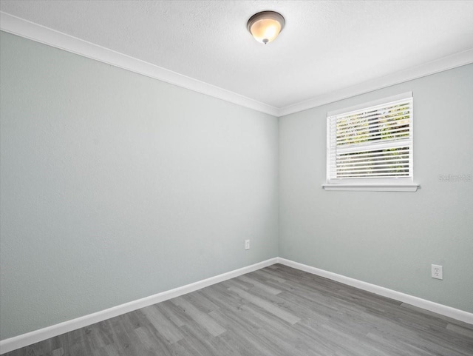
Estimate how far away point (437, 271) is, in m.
2.352
